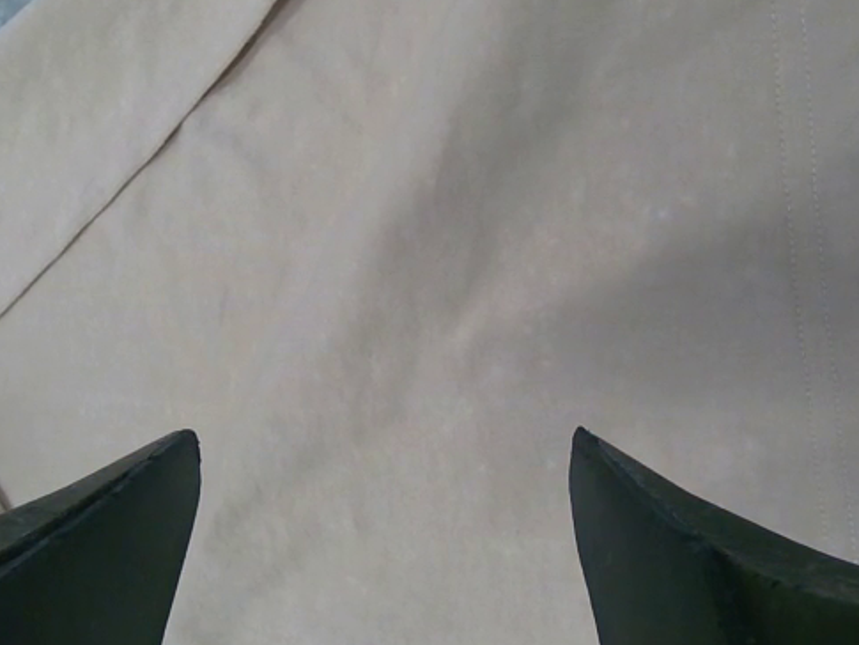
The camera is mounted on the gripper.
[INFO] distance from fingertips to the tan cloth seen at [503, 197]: 0.099 m.
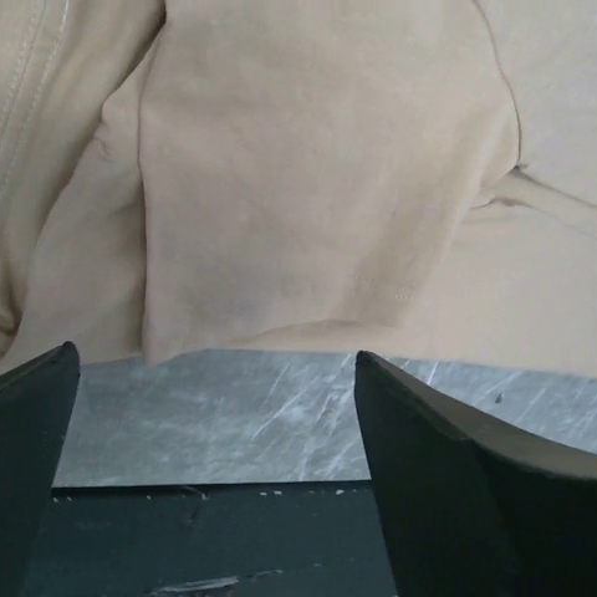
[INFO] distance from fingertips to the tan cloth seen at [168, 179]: 0.081 m.
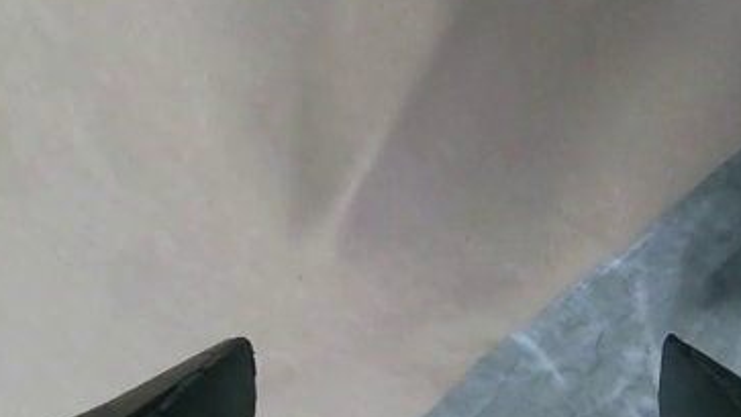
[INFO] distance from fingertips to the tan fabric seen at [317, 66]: 0.059 m.
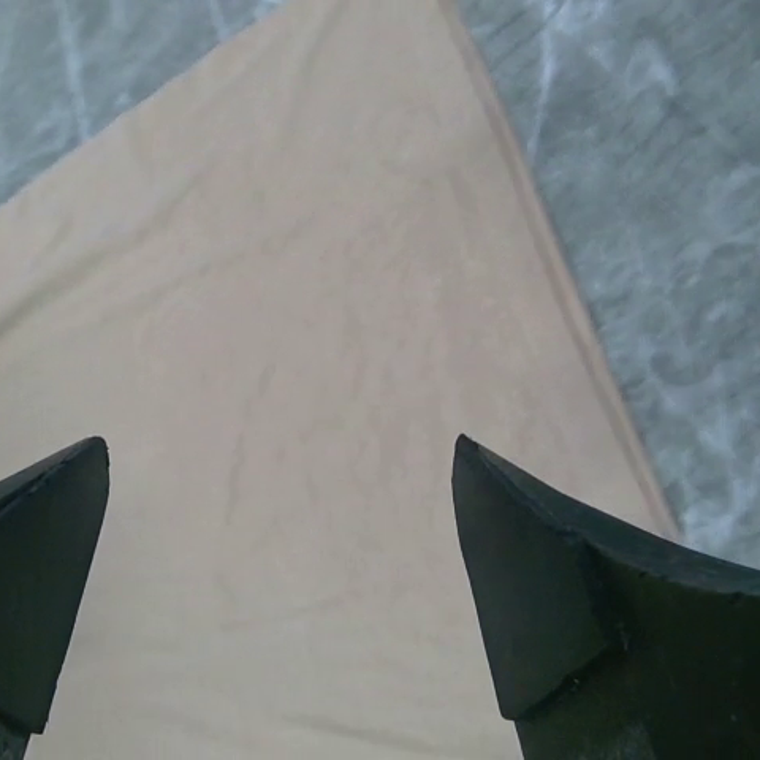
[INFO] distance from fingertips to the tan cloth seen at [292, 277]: 0.233 m.
